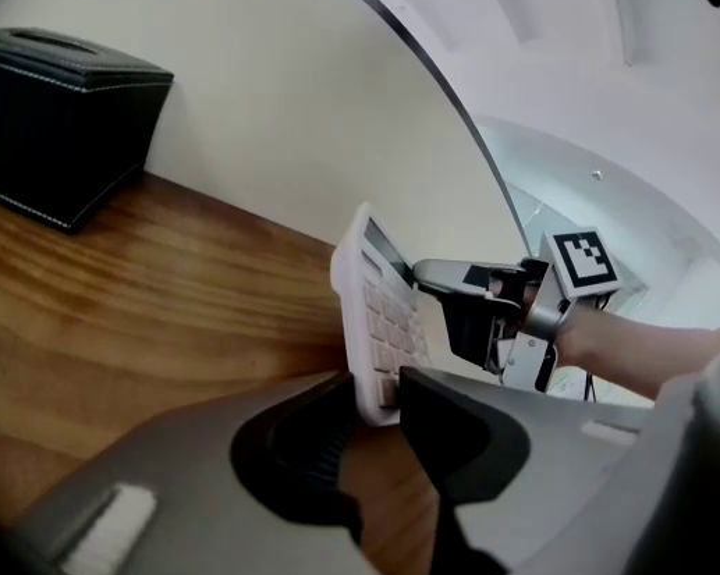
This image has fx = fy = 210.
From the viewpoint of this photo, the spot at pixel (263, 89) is 13.9 cm away.
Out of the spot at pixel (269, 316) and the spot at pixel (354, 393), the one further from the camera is the spot at pixel (269, 316).
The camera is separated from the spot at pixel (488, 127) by 185.3 cm.
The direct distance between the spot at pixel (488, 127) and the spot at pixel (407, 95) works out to 283.9 cm.
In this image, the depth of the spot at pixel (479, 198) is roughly 32.3 cm.
